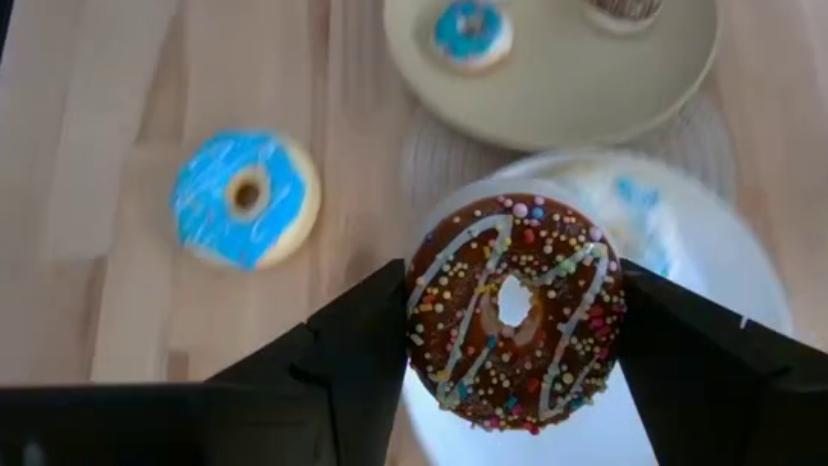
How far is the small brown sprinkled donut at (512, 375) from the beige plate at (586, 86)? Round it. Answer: about 24 centimetres
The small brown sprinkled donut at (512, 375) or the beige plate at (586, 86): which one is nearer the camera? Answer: the small brown sprinkled donut
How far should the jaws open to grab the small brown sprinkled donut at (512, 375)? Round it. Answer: about 4 centimetres
